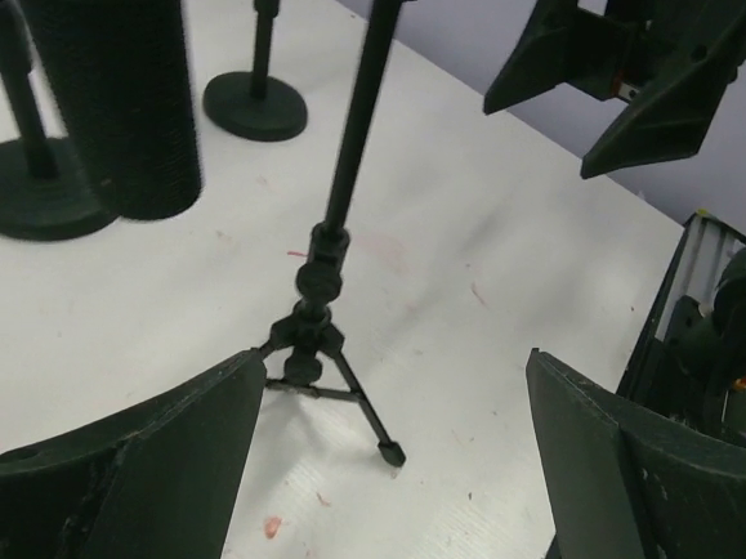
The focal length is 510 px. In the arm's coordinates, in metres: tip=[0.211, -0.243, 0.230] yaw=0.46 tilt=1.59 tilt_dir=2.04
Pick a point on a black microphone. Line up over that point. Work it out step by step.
Black microphone: pixel (110, 44)
Going straight down, the gripper lands at: (301, 556)
Gap right in the image ≈ -0.065 m
Gap up in the image ≈ -0.007 m, ignoring height (the point only appears above the landing spot because of the viewpoint)
Image right, in the arm's axes = (cos(yaw), sin(yaw)) = (cos(0.46), sin(0.46)) = (0.896, 0.444)
Image up, in the arm's axes = (-sin(yaw), cos(yaw)) = (-0.444, 0.896)
Move = gap right × image right + gap up × image up = -0.065 × (0.896, 0.444) + (-0.007) × (-0.444, 0.896) = (-0.055, -0.035) m
New position = tip + move = (0.211, -0.243) + (-0.055, -0.035) = (0.156, -0.278) m
Distance to move = √((-0.055)² + (-0.035)²) = 0.065 m
Lined up before the move (within 0.02 m)? 0.065 ≥ 0.02, so no
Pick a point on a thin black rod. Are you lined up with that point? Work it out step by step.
Thin black rod: pixel (384, 13)
Going straight down, the gripper lands at: (301, 556)
Gap right in the image ≈ -0.022 m, ignoring height (the point only appears right of the landing spot because of the viewpoint)
Gap up in the image ≈ 0.092 m
Image right, in the arm's axes = (cos(yaw), sin(yaw)) = (cos(0.46), sin(0.46)) = (0.896, 0.444)
Image up, in the arm's axes = (-sin(yaw), cos(yaw)) = (-0.444, 0.896)
Move = gap right × image right + gap up × image up = -0.022 × (0.896, 0.444) + 0.092 × (-0.444, 0.896) = (-0.061, 0.073) m
New position = tip + move = (0.211, -0.243) + (-0.061, 0.073) = (0.150, -0.170) m
Distance to move = √((-0.061)² + 0.073²) = 0.095 m
Lined up (within 0.02 m)? 0.095 ≥ 0.02, so no
